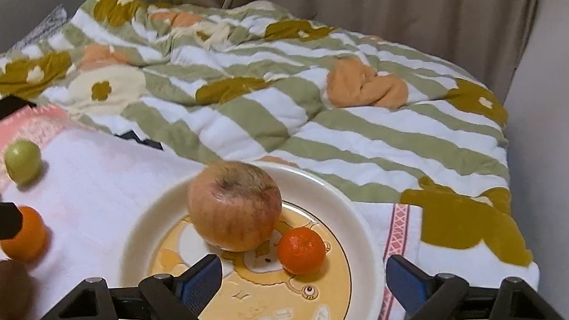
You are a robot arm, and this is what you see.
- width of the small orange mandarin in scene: 39 mm
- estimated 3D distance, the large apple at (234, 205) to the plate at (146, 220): 89 mm
